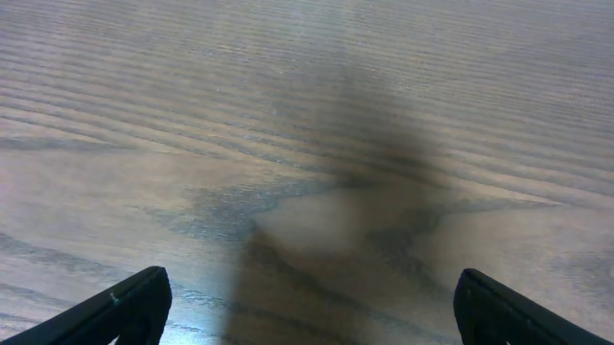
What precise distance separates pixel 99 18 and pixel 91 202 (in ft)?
0.43

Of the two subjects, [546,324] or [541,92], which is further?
[541,92]

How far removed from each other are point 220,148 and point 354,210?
0.283ft

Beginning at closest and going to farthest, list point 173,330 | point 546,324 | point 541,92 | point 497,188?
point 546,324 → point 173,330 → point 497,188 → point 541,92

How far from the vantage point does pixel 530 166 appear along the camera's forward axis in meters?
0.19

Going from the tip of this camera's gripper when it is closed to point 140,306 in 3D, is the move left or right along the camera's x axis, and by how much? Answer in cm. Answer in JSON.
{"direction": "left", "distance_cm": 4.3}

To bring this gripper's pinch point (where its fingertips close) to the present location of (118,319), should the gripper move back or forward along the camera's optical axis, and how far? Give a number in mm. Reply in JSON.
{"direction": "back", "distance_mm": 23}

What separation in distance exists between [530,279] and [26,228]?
271 millimetres

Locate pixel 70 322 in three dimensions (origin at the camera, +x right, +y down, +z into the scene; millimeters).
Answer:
(-47, 30, 61)

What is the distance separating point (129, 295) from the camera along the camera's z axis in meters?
0.08

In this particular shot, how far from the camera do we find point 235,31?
0.698ft

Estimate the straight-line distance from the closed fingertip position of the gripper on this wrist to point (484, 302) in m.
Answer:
0.05

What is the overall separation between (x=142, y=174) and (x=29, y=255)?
6.7 centimetres

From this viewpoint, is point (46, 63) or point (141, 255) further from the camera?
point (46, 63)

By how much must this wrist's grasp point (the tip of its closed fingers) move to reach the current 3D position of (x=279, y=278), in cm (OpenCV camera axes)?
(-1.5, 2.1, 6.7)

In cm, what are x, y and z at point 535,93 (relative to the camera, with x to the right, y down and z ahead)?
(15.2, -5.4, 20.7)

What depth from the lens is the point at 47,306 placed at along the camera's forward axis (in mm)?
153

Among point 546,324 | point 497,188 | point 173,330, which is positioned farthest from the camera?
point 497,188

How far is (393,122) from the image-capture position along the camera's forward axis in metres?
0.20

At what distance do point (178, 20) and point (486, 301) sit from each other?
0.24 metres

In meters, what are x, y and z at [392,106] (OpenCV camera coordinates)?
(0.053, -0.042, 0.198)

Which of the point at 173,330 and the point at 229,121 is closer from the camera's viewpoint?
the point at 173,330

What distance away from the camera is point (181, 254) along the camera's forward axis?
16.3 cm

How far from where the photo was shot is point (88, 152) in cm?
17.9

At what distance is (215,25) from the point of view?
0.701ft

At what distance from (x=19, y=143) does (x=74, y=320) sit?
0.18 meters

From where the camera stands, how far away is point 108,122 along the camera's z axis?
186 mm
